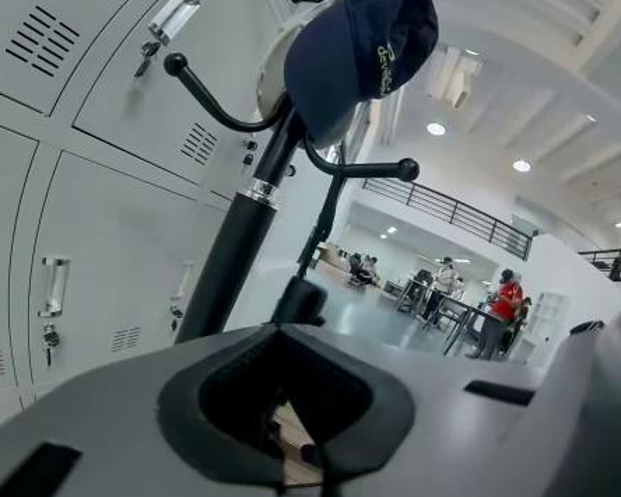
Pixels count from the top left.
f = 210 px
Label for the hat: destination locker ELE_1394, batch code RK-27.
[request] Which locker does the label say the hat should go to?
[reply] The hat should go to locker ELE_1394.
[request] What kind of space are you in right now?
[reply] A bright, open indoor workspace
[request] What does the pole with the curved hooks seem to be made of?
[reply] Black-painted metal
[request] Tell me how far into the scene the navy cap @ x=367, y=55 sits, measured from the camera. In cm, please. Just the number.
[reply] 15.2
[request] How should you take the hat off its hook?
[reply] Grip it gently by the brim and lift it clear of the hook before pulling it away.
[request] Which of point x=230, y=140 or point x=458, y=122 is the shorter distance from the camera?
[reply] point x=230, y=140
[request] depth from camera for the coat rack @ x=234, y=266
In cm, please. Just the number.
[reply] 20.6
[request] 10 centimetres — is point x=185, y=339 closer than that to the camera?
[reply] No
